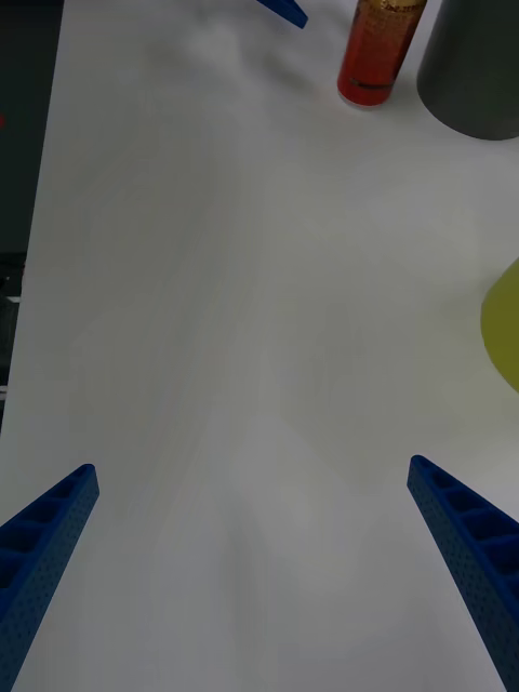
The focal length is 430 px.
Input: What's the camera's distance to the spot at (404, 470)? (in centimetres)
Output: 34.3 centimetres.
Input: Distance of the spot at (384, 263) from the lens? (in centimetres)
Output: 41.2 centimetres.
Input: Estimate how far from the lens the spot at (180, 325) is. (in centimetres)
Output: 35.7 centimetres.
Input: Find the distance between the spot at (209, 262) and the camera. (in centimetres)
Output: 38.4 centimetres.
